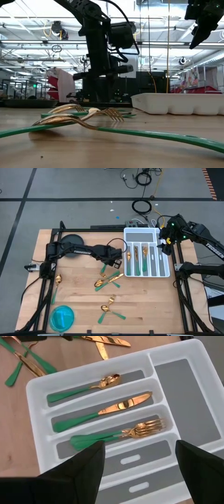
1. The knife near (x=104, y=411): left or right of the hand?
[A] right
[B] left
B
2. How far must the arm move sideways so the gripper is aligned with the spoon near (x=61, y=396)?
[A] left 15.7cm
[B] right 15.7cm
A
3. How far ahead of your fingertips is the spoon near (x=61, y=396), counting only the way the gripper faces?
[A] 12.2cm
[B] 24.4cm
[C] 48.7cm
B
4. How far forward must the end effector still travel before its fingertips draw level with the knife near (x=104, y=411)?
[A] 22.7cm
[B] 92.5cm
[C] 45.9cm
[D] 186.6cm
A
